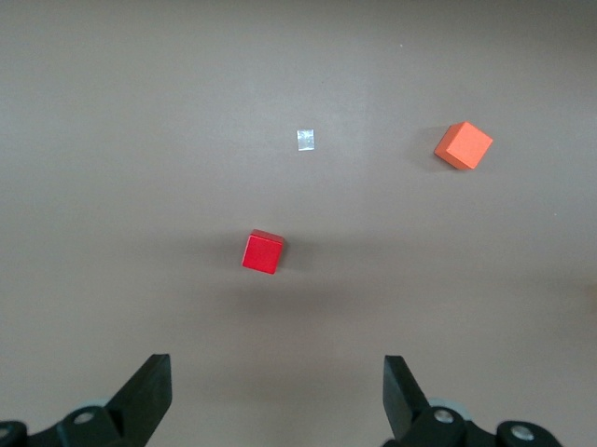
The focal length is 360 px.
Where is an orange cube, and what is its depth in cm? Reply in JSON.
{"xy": [463, 146], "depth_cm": 50.5}
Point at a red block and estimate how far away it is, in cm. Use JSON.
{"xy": [264, 246], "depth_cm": 51.8}
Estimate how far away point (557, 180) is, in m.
0.56
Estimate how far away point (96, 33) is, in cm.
51.8
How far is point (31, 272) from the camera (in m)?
0.57
